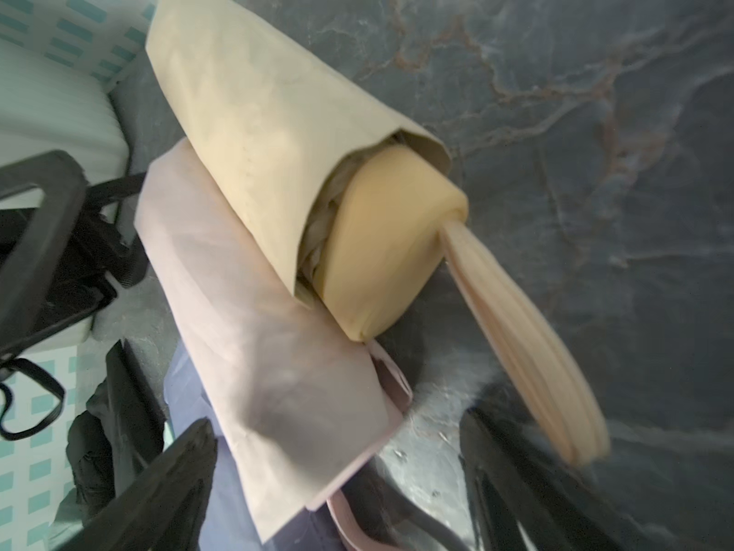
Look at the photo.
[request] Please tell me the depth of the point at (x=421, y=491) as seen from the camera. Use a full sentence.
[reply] Looking through the camera, the point at (x=421, y=491) is about 0.115 metres away.
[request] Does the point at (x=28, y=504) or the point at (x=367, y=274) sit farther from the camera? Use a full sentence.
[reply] Between the point at (x=367, y=274) and the point at (x=28, y=504), the one that lies farther from the camera is the point at (x=28, y=504).
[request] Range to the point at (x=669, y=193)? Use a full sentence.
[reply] The point at (x=669, y=193) lies at roughly 0.078 metres from the camera.
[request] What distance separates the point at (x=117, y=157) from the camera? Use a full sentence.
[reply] From the lens, the point at (x=117, y=157) is about 0.292 metres away.
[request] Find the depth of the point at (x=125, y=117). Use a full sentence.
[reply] Seen from the camera, the point at (x=125, y=117) lies at a depth of 0.317 metres.
